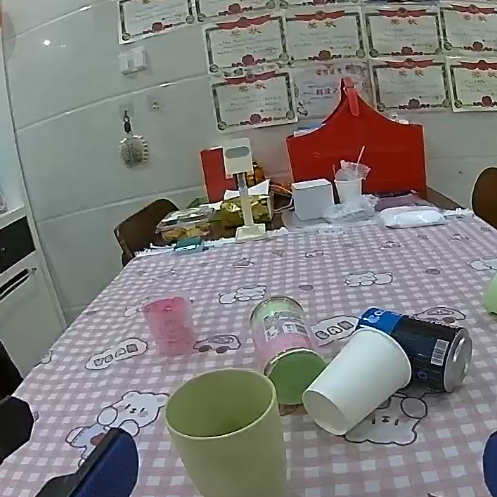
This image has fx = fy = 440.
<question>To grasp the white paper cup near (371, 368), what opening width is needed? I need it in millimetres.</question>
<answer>It measures about 59mm.</answer>
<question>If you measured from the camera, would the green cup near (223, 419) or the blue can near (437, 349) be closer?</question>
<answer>The green cup is in front.</answer>
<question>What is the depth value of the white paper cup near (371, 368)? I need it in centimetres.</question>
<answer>About 38.8cm.</answer>
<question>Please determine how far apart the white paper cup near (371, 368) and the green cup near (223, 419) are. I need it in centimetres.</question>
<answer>~14.1cm</answer>
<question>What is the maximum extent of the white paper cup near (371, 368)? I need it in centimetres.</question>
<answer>10.6cm or so.</answer>
